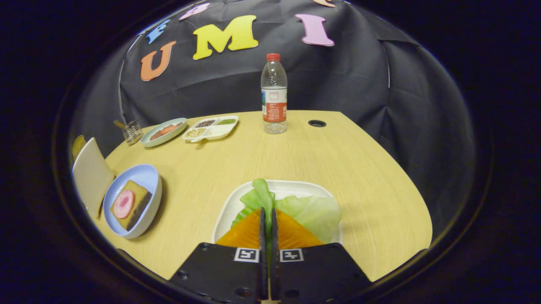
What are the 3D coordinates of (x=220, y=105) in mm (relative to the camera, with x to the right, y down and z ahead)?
(-282, -295, 630)

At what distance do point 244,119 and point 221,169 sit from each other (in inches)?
11.92

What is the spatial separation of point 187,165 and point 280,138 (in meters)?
0.225

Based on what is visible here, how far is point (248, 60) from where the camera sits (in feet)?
1.600

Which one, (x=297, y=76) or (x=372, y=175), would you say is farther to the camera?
(x=297, y=76)

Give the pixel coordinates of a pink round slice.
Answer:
[124, 204]

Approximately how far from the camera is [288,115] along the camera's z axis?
0.476m

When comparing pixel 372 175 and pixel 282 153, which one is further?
pixel 282 153

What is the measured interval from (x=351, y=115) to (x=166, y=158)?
2.814 feet

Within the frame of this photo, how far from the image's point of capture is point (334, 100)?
0.614 meters

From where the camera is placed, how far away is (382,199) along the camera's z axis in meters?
0.139

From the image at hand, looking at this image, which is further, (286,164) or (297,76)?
(297,76)

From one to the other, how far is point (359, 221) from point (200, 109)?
81.4 cm

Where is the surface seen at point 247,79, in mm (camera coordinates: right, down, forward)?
(-130, -419, 554)

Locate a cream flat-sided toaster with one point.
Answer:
(91,175)

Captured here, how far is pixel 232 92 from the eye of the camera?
1.950 feet

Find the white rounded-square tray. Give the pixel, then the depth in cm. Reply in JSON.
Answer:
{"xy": [295, 185], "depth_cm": 17.9}

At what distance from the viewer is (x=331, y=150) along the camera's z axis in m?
0.260

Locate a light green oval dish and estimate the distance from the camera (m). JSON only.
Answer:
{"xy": [164, 131], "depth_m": 0.394}

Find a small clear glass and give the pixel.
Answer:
(132, 131)

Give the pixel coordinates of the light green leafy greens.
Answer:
[312,210]

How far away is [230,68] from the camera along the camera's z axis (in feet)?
1.676

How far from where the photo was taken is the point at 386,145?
1.920 feet
